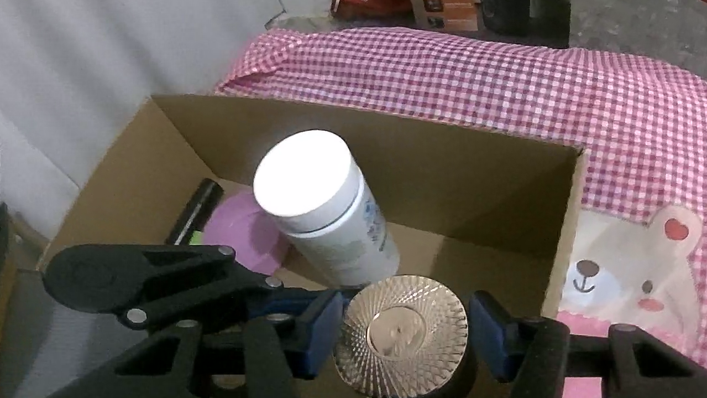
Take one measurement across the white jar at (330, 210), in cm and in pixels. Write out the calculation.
True span ≈ 5.0 cm
Edges: (285, 235), (369, 190)
Span in pixels = √((369 - 285)² + (235 - 190)²) = 95 px
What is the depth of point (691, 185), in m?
0.266
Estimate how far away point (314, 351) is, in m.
0.094
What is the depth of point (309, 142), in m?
0.211
